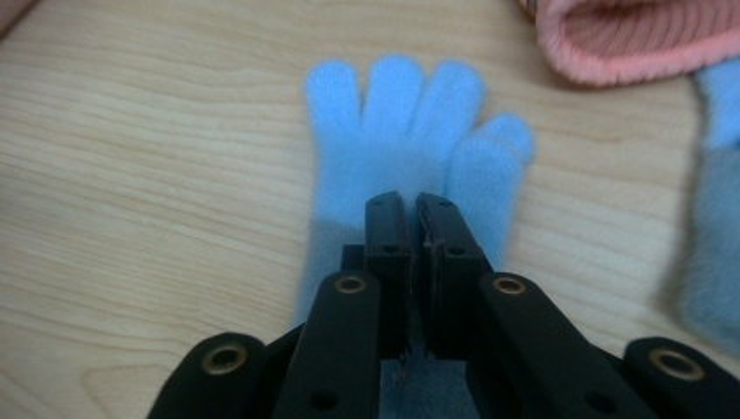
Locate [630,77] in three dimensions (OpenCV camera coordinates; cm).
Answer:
(9.5, -4.8, 13.6)

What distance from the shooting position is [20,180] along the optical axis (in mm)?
154

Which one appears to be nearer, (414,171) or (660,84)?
(414,171)

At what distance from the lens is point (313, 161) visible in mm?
144

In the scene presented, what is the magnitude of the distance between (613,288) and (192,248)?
0.138 metres

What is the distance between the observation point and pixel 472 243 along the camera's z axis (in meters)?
0.073

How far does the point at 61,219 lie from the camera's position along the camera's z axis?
14.4 centimetres

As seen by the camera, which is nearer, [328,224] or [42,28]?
[328,224]

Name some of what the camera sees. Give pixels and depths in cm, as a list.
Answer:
- light blue knit glove (400, 131): 10.6 cm

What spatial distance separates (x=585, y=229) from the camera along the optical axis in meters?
0.123

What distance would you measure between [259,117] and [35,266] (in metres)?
0.097

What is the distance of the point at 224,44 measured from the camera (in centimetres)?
17.8

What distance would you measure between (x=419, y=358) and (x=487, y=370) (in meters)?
0.021

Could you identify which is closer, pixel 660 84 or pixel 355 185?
pixel 355 185

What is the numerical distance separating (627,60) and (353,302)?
137mm

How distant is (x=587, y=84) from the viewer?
0.485ft

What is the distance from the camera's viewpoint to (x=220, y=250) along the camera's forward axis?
132 millimetres

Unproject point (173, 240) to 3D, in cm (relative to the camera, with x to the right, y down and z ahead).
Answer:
(-7.0, 1.1, 13.6)
